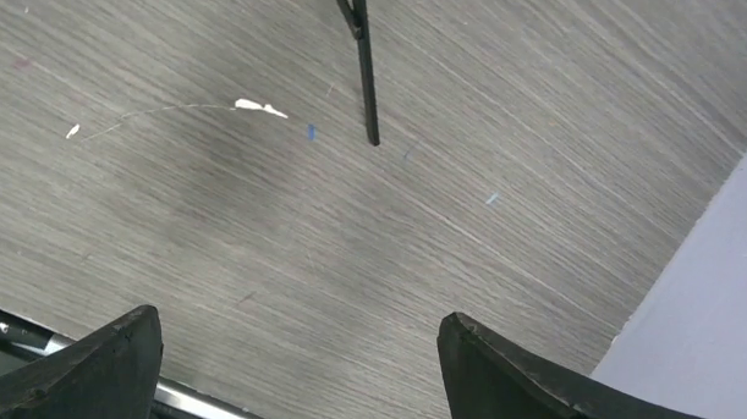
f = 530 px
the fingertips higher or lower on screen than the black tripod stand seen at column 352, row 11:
Lower.
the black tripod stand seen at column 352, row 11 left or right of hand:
Right.
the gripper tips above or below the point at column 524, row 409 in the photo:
Above.
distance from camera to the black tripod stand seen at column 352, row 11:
26.0 centimeters.
